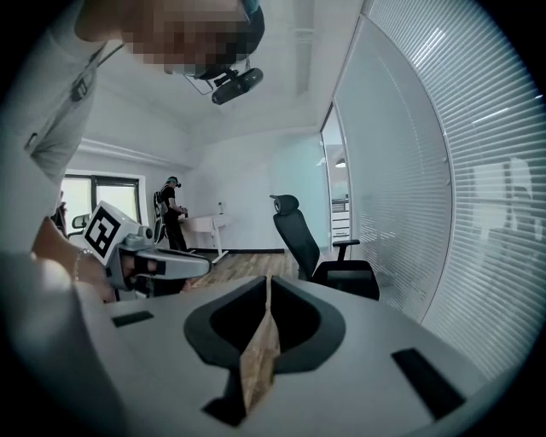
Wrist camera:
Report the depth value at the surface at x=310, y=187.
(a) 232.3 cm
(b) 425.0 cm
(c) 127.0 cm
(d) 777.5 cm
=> (a)
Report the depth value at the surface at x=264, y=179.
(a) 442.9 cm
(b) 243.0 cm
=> (b)
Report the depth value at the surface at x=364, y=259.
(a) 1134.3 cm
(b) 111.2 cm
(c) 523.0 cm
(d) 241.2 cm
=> (b)
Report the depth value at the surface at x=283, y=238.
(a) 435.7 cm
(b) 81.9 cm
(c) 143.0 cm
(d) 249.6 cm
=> (b)
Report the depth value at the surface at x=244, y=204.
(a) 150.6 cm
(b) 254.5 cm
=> (b)
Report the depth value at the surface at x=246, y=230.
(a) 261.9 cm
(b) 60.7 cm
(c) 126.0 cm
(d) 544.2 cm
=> (a)
